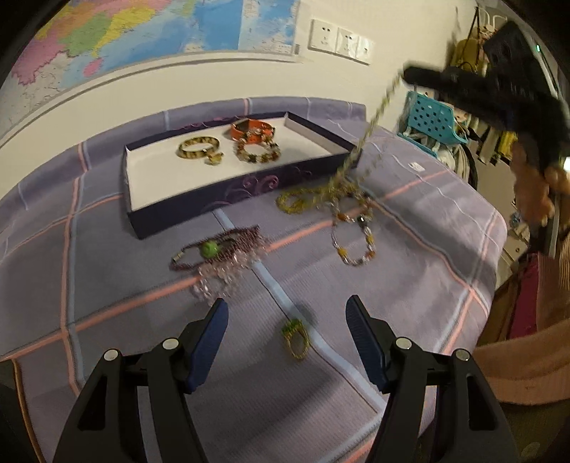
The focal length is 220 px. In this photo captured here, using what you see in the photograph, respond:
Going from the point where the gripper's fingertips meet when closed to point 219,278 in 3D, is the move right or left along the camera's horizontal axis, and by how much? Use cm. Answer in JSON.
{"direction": "left", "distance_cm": 4.7}

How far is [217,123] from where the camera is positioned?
30.6 centimetres

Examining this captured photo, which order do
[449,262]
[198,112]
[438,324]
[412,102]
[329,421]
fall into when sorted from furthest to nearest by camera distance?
[412,102] → [198,112] → [449,262] → [438,324] → [329,421]

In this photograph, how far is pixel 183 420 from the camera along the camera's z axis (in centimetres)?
4.0

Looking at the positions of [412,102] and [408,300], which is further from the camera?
[412,102]

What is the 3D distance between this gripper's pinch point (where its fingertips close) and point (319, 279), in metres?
0.044

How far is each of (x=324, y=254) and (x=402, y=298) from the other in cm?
7.7

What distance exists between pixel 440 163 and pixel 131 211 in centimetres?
60.2

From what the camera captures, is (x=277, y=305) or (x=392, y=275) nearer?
(x=277, y=305)

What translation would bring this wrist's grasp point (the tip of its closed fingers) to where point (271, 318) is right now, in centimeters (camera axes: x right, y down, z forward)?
(-0.9, 1.3, 0.9)

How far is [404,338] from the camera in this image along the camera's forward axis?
73 millimetres

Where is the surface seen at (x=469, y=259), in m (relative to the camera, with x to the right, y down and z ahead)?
(0.228, 0.017, 0.200)

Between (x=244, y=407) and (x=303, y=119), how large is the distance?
40.7 cm

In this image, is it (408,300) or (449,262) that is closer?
(408,300)

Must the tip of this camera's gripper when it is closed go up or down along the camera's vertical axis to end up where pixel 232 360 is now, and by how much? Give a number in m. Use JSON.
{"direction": "down", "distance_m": 0.035}

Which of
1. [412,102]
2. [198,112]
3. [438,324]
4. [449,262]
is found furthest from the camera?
[412,102]

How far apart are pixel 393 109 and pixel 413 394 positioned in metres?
0.971

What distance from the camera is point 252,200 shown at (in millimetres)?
218

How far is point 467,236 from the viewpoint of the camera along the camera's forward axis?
0.232 meters

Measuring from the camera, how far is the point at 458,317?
147 mm

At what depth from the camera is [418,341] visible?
133mm

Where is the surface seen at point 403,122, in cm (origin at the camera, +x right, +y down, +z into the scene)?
(53.4, -56.0, 77.1)

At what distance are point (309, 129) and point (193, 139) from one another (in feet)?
0.643

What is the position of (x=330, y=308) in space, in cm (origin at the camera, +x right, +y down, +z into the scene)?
(3.2, 4.5, 14.9)

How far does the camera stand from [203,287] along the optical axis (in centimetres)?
14.6

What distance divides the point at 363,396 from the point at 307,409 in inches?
1.43

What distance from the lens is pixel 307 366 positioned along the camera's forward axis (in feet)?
0.391
